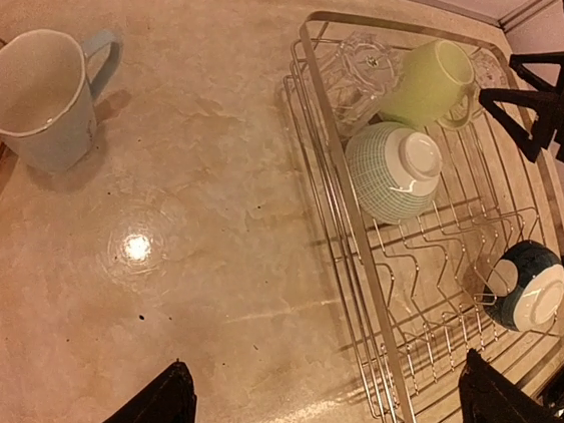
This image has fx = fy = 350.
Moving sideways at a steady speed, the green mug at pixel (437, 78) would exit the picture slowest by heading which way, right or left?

left

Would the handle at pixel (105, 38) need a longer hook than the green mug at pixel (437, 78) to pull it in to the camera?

no

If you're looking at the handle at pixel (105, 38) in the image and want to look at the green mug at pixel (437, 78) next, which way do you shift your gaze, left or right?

right

